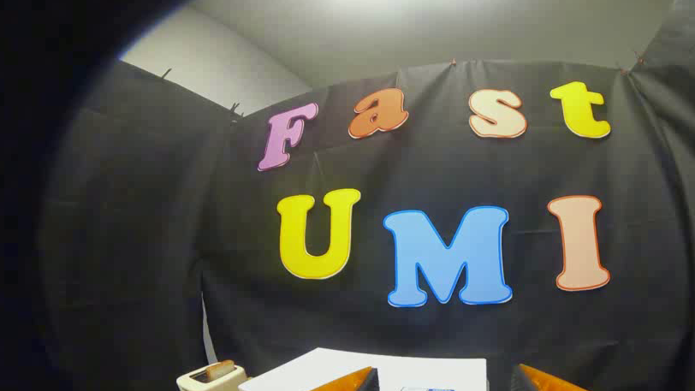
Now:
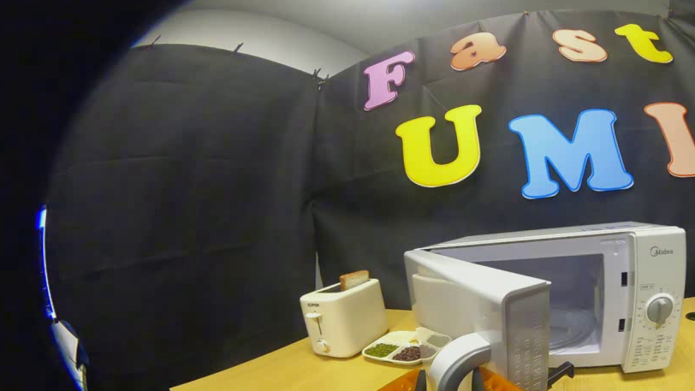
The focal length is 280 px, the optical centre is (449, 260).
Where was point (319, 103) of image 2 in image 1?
[224, 148]
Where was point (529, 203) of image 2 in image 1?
[396, 310]
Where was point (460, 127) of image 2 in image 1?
[336, 214]
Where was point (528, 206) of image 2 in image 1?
[395, 313]
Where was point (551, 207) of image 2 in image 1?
[418, 317]
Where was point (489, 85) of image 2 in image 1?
[377, 162]
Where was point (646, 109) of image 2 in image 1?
[550, 206]
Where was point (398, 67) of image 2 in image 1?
[299, 122]
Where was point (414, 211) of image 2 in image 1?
[288, 296]
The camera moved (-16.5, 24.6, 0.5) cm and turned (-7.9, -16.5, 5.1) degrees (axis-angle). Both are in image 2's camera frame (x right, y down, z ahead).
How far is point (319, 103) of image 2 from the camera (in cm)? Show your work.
In image 1: (224, 148)
Lens distortion: too large to triangulate
Depth by eye ≈ 106.9 cm
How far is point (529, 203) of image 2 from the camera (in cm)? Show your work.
In image 1: (396, 310)
Lens distortion: too large to triangulate
Depth by eye ≈ 79.7 cm
